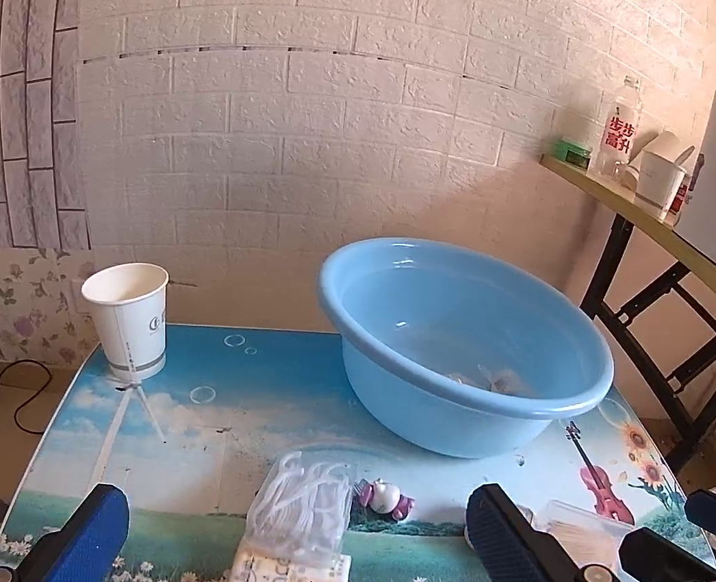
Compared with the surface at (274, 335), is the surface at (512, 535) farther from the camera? no
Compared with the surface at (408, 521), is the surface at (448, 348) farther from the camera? yes
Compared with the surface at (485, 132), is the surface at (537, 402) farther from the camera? no
